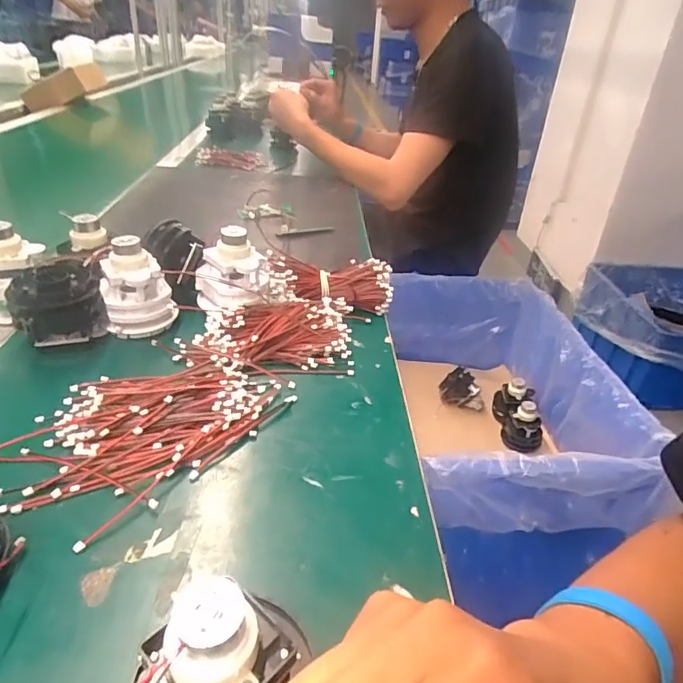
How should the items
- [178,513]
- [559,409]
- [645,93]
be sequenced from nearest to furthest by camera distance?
[178,513]
[559,409]
[645,93]

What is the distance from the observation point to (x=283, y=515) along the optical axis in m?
0.317

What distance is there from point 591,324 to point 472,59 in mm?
1386

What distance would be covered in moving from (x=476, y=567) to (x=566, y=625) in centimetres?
49.1

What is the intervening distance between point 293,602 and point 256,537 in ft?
0.153

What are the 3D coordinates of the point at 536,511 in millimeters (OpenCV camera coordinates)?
(231, 202, 611)

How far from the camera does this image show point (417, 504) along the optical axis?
1.085 ft

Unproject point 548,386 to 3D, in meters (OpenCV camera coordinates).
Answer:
(0.387, 0.084, 0.966)

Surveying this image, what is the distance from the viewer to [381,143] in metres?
1.483

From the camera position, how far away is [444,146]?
3.304 ft

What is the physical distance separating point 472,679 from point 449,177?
1.083 meters

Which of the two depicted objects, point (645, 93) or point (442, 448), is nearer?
point (442, 448)

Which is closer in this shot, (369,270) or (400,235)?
(369,270)

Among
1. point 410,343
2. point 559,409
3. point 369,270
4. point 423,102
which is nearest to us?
point 369,270

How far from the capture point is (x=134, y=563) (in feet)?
0.927

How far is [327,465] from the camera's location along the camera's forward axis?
1.165ft

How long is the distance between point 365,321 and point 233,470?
9.30 inches

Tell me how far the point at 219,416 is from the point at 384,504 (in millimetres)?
133

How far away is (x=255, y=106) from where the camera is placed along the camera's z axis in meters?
1.371

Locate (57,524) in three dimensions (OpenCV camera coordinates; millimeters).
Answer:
(-165, 106, 298)

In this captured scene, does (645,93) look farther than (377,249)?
Yes

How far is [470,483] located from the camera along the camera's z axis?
589 millimetres

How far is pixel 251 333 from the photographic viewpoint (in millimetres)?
462
